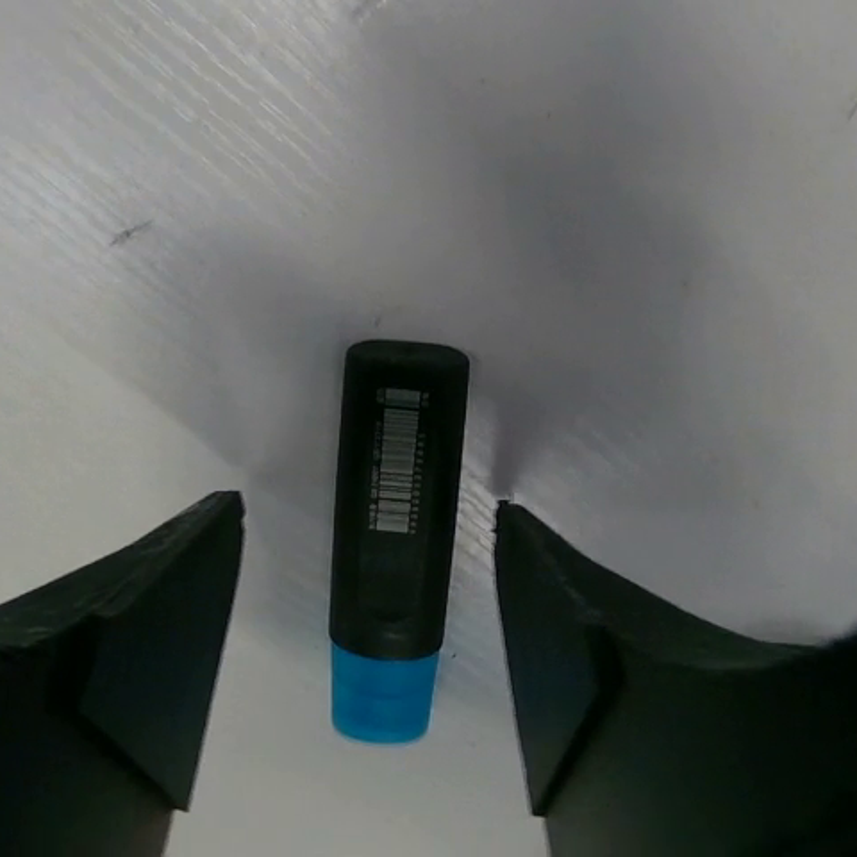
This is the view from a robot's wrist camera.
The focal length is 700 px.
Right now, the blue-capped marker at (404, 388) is 3.2 centimeters from the gripper tips.
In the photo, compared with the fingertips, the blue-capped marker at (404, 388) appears higher.
